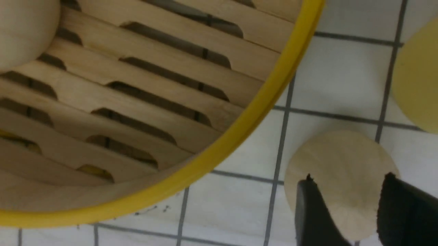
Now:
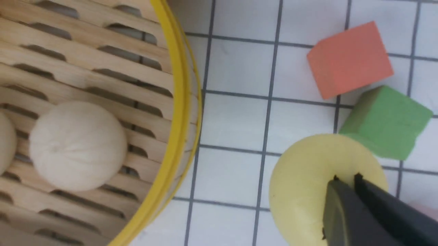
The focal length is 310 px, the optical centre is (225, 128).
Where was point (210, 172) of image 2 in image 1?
[314, 73]
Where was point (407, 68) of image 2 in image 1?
out of view
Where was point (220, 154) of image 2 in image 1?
[330, 48]
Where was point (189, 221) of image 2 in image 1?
[282, 136]
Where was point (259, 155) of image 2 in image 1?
[386, 50]
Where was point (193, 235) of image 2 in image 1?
[287, 153]
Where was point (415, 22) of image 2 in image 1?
out of view
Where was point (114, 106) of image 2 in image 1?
out of view
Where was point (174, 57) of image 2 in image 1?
out of view
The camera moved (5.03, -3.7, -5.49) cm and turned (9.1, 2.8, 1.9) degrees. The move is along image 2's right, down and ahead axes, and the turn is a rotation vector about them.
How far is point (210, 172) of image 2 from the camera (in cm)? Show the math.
Match in image 1: (314, 73)
Lens distortion: small
Without the rotation = (314, 73) rotated by (-9.1, -2.8, -1.9) degrees = (296, 121)
Disparity in x = 296 - 210 = 86 px
Pixels from centre = 296 - 225 = 71 px
Depth = (focal length · move right - pixels from centre · move ahead) / disparity = (310 · 5.03 - 71 · (-5.49)) / 86 = (1559.3 - (-389.79)) / 86 = 1949.09 / 86 = 22.7 cm
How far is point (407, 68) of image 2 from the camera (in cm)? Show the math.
Match in image 1: out of view, so can't triangulate
Depth ≈ 22.4 cm
